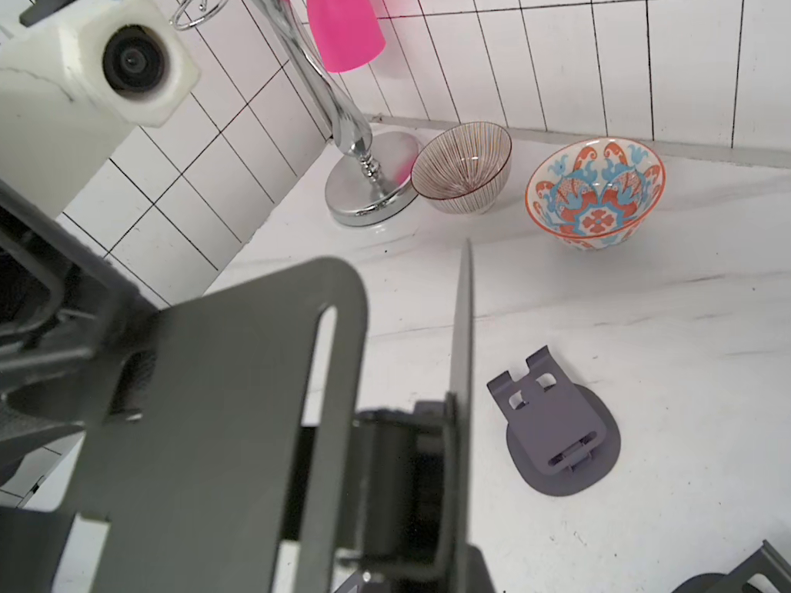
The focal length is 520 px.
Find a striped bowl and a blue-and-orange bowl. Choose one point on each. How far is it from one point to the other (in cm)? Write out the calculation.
Striped bowl: pixel (462, 167), depth ≈ 58.5 cm
Blue-and-orange bowl: pixel (593, 204), depth ≈ 49.6 cm
Offset in the image plane ≈ 13.0 cm
Depth offset = 58.5 − 49.6 = 8.9 cm
Distance = √(offset in the image plane² + depth offset²) = √(13.0² + 8.9²) = 15.8 cm
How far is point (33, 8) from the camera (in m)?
0.147
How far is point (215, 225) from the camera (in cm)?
77.9
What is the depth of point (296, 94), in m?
0.842
